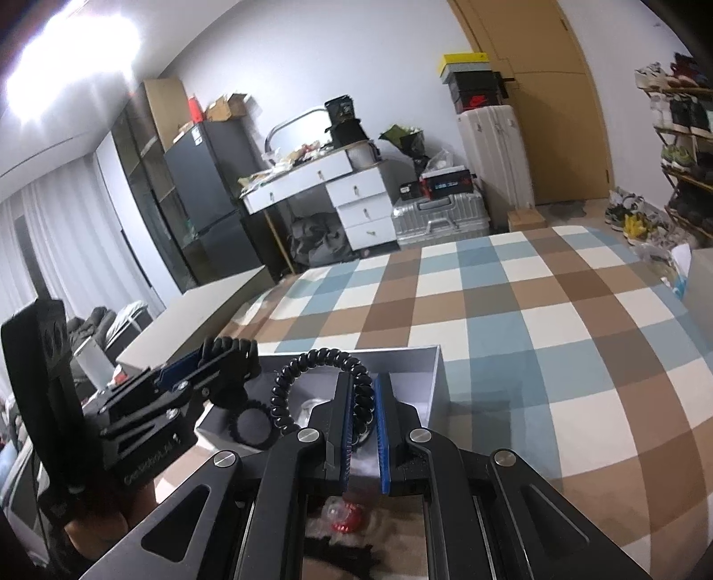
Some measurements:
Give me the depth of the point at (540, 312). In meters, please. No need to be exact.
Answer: 0.25 m
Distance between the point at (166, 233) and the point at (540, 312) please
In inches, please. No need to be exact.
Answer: 113 in
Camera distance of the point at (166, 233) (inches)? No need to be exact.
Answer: 81 in
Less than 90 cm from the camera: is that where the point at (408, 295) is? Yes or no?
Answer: yes
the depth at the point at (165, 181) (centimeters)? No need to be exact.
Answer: 177 cm
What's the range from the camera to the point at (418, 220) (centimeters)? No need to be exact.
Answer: 129 cm
